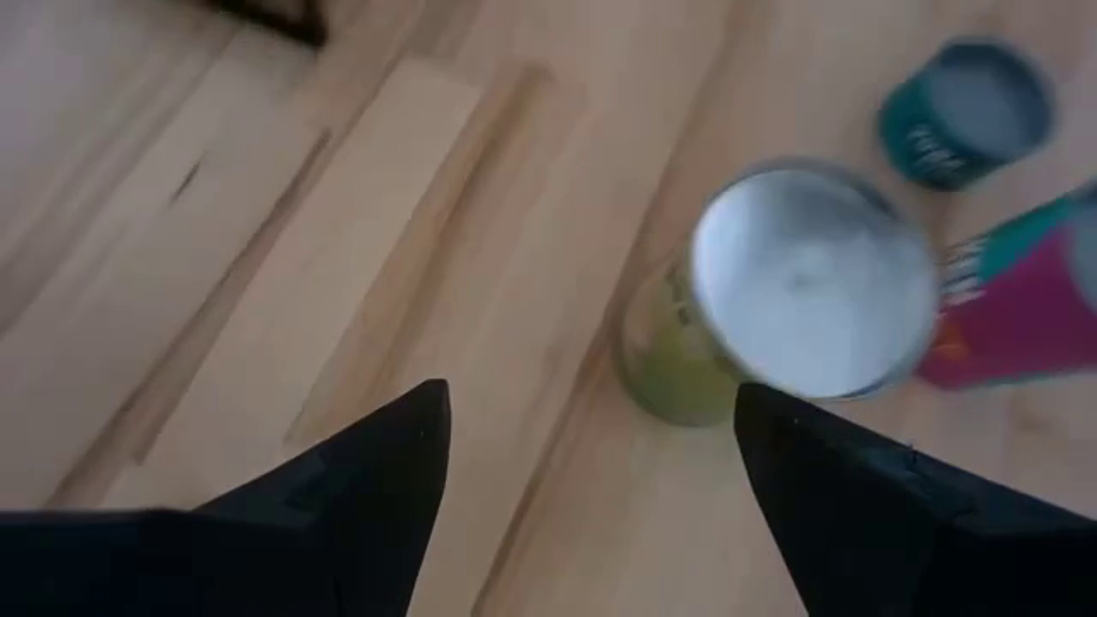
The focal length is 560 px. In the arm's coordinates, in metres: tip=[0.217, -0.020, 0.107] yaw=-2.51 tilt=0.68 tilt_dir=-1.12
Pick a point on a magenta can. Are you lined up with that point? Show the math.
Magenta can: pixel (1029, 299)
Spot straight below the gripper: (534, 456)
Offset right in the picture ~ 0.167 m
Offset up in the picture ~ 0.049 m
Picture right, in the arm's axes = (cos(yaw), sin(yaw)) = (cos(-2.51), sin(-2.51)) = (-0.807, -0.590)
Picture up, in the arm's axes = (-sin(yaw), cos(yaw)) = (0.590, -0.807)
Move = offset right * picture right + offset up * picture up = 0.167 * (-0.807, -0.590) + 0.049 * (0.590, -0.807) = (-0.106, -0.138) m
Target = tip + move = (0.217, -0.020) + (-0.106, -0.138) = (0.111, -0.158) m
Length of the move = sqrt((-0.106)**2 + (-0.138)**2) = 0.174 m
Lined up (within 0.02 m)? 0.174 >= 0.02, so no
